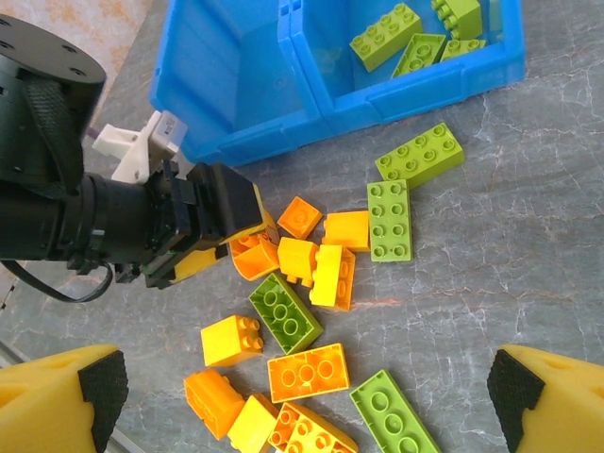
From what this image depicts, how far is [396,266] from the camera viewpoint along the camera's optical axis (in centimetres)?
29.5

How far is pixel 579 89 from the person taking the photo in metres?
0.276

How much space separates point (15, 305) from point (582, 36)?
743 millimetres

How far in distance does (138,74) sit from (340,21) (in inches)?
15.45

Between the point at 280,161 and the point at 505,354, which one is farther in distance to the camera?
the point at 280,161

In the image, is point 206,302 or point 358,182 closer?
point 358,182

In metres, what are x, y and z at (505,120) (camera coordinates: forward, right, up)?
(0.295, 0.161, 0.083)

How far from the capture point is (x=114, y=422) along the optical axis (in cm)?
9.0

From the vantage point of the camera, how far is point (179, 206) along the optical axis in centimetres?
23.6

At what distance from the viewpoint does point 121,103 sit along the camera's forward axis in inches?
23.58

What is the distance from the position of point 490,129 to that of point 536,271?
0.392 feet

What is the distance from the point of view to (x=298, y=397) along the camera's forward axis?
0.271 m

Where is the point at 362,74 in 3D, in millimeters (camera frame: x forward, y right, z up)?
(374, 58, 152)

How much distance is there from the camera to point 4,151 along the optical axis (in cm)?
16.6

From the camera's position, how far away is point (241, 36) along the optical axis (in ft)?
1.613

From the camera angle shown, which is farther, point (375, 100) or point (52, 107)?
point (375, 100)

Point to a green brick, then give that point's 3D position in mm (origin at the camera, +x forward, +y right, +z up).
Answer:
[420,156], at (298, 93, 54)

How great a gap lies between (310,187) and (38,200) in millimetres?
223
